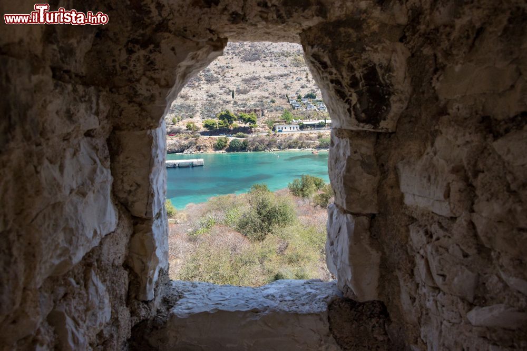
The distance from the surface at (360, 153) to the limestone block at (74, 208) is 2.9 ft.
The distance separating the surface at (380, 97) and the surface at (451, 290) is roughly 2.1 ft.
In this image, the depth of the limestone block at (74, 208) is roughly 4.0 ft.
